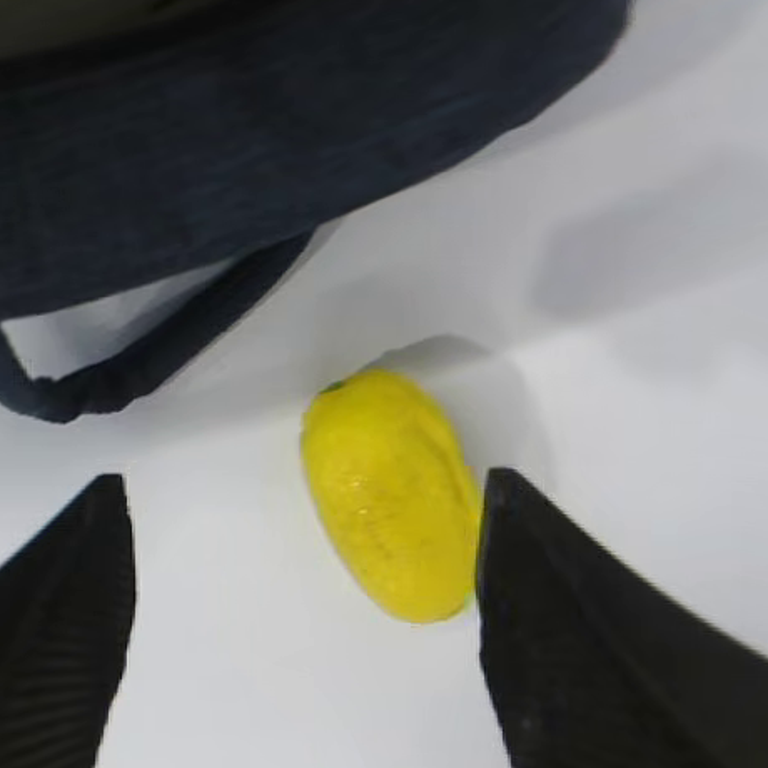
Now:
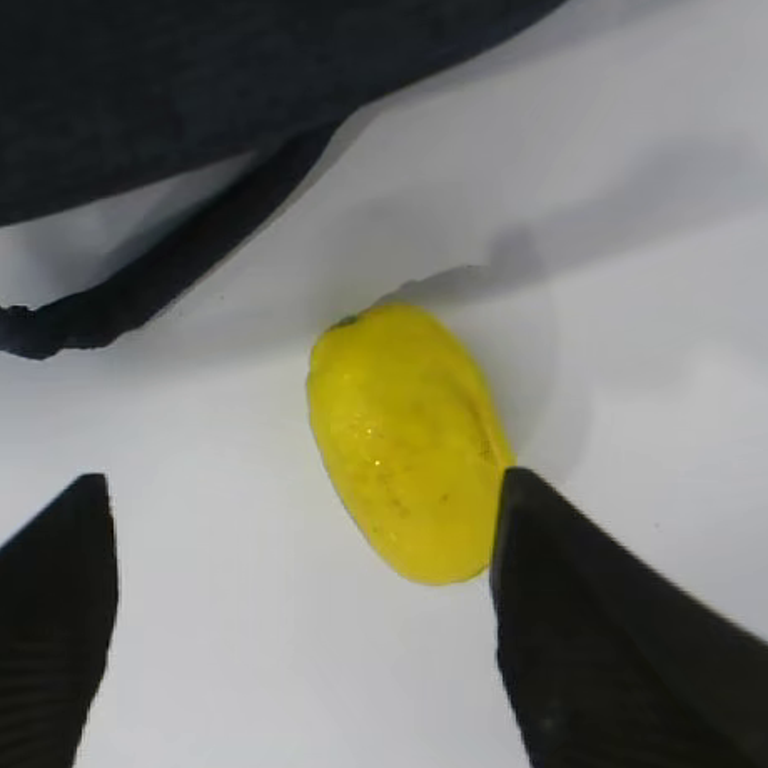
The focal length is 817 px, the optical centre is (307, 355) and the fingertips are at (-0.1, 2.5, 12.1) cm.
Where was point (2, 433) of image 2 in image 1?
[27, 494]
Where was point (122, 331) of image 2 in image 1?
[134, 397]
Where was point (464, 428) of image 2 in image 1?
[440, 478]
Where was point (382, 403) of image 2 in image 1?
[366, 457]
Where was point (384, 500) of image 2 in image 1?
[370, 545]
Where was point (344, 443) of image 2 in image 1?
[333, 494]
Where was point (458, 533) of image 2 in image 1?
[437, 574]
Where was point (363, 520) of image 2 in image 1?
[351, 564]
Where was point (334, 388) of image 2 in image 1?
[324, 445]
